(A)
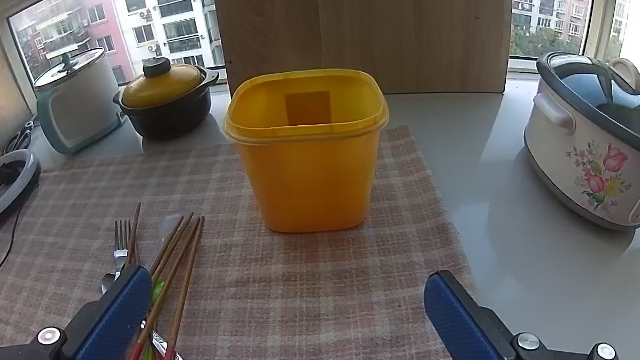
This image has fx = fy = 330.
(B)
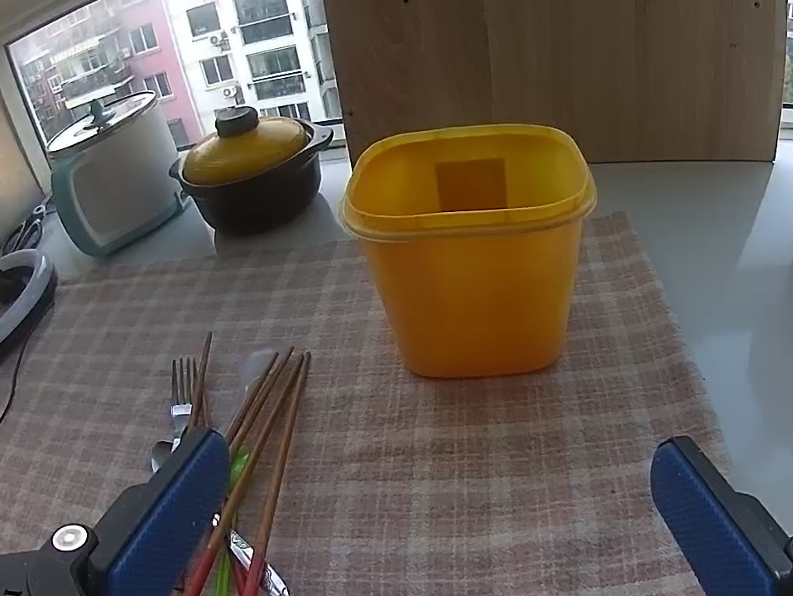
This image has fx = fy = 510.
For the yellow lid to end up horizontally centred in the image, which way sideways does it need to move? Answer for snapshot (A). Right.
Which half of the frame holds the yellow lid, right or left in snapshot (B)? Left.
